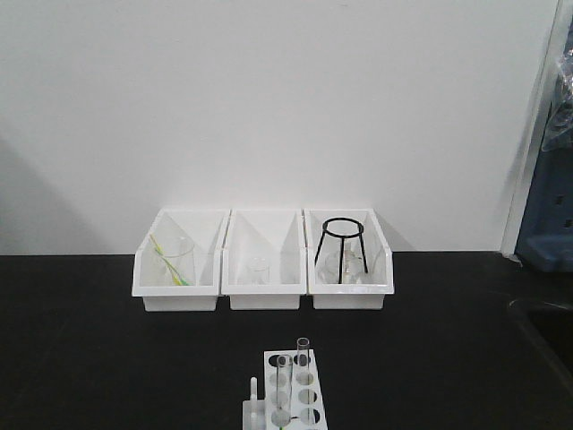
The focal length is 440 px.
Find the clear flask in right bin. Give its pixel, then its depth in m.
(342, 265), 0.896 m
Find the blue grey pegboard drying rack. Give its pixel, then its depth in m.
(546, 241), 0.975 m
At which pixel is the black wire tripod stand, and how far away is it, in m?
(343, 227), 0.983 m
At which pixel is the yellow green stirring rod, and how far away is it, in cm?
(177, 276), 90.6 cm
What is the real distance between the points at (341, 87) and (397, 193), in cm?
26.0
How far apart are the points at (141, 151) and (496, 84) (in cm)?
73.5
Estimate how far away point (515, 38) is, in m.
0.84
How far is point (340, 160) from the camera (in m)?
0.94
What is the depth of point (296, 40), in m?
0.84
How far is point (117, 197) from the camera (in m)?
0.97
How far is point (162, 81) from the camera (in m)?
0.87
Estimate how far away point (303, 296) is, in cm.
79.8
